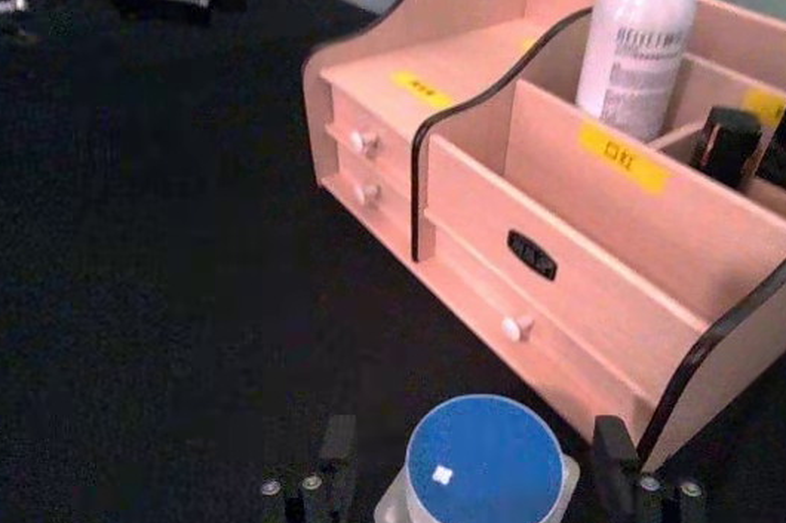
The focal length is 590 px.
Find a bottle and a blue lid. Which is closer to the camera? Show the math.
Bottle: at (641, 20), depth ≈ 24.5 cm
Blue lid: at (484, 457), depth ≈ 19.3 cm
Comparison: 19.3 < 24.5
Closer to the camera: blue lid
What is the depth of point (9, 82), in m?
0.50
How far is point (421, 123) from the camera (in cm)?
29.0
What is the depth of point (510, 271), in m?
0.28
